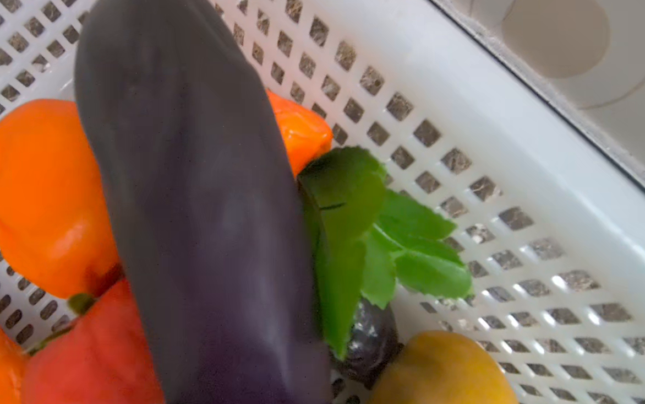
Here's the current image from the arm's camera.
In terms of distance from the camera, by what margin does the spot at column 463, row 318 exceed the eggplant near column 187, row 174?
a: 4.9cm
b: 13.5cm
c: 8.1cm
c
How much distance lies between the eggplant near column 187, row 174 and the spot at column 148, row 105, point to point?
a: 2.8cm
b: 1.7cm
b
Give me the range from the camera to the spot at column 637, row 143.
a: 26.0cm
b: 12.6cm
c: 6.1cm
a
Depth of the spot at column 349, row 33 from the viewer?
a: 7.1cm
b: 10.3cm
b
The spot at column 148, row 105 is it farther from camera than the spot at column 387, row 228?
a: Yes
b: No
b
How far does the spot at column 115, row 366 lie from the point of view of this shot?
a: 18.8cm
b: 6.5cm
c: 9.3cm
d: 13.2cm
c
